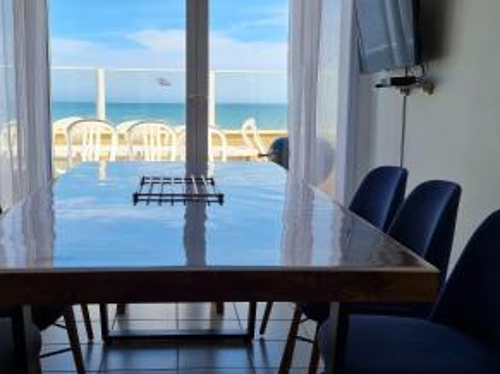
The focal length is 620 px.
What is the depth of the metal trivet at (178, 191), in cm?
221.1
